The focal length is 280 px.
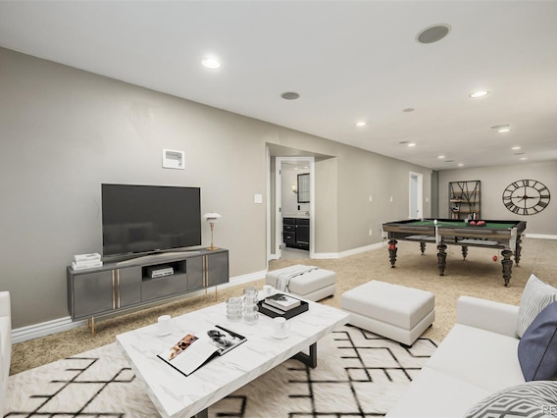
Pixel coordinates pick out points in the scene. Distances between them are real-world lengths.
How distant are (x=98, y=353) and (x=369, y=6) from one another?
10.9 ft

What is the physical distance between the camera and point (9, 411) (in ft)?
5.57

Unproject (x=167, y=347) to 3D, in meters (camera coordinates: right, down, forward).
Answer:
(-0.64, 0.80, 1.63)

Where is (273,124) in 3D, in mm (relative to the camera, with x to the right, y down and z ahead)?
(-77, -1409, 4607)

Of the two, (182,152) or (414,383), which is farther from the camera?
(182,152)

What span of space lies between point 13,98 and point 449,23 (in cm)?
368

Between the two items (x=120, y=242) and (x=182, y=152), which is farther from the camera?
(x=182, y=152)

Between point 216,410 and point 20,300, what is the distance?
2.20m

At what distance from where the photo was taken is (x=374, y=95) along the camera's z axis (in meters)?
3.39

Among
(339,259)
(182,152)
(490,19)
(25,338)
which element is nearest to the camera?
(490,19)

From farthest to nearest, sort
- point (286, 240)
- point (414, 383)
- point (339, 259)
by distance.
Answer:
point (286, 240)
point (339, 259)
point (414, 383)

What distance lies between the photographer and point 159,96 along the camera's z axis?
3383 millimetres

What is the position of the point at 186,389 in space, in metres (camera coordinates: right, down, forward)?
(-0.41, 0.81, 1.27)

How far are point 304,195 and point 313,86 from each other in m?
4.51

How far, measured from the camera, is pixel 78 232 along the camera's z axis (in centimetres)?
287

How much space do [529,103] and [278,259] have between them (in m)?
4.78

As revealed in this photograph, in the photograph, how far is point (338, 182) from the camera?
233 inches

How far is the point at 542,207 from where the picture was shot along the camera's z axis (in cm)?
838

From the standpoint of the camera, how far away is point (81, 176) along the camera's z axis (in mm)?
2874

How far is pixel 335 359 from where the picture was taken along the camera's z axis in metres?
2.06

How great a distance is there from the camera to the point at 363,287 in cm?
273

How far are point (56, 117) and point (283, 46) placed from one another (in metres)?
2.25

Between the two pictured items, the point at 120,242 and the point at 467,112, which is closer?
the point at 120,242
